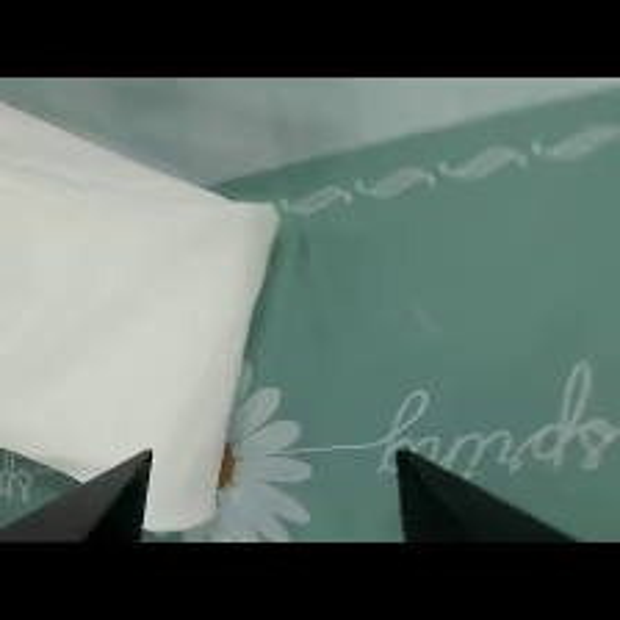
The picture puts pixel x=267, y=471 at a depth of 34.9 cm.
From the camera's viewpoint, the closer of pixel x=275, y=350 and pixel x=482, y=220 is pixel x=482, y=220.
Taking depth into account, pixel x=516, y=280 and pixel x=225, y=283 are 14.1 cm apart.
